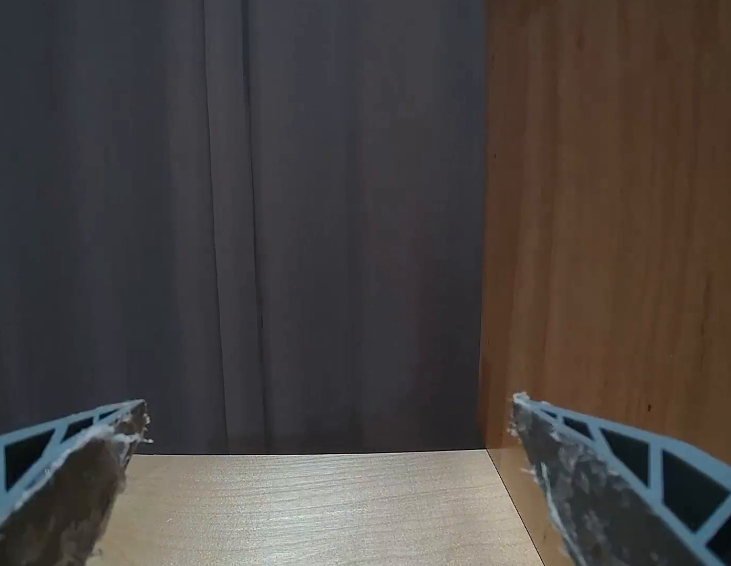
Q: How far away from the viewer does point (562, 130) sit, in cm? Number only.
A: 26.5
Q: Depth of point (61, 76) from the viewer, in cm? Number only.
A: 83.5
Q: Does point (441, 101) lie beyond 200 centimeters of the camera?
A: no
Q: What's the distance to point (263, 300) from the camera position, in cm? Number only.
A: 94.0
